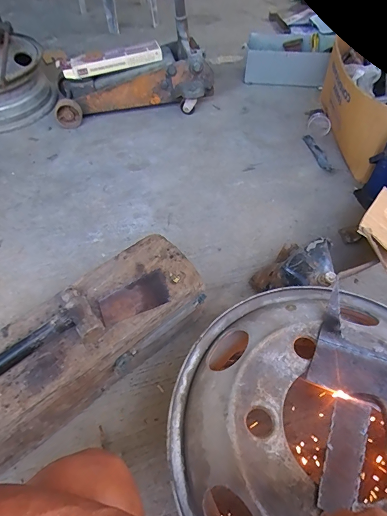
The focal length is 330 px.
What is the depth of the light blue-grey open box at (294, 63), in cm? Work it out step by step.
Opposite edges: (246, 55), (329, 60)
True size ~ 33.9 cm
Size in pixels = sqrt((329 - 246)**2 + (60 - 55)**2) = 83 px
Distance = focal length * true size / size in pixels = 330 * 33.9 / 83 = 134.8 cm
